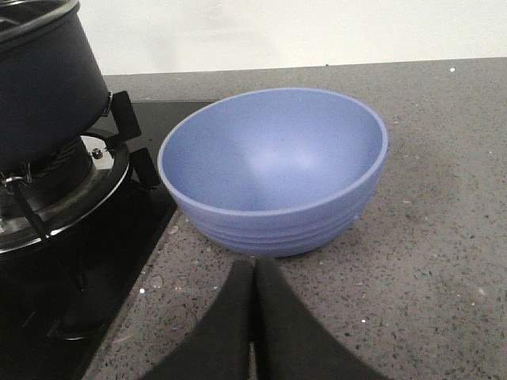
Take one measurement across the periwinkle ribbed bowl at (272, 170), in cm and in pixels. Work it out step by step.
Physical size: about 13.0 cm
Opposite edges: (159, 172), (379, 172)
Apparent size = 379 - 159 = 220 px
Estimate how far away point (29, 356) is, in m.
0.23
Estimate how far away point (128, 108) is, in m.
0.38
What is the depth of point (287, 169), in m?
0.32
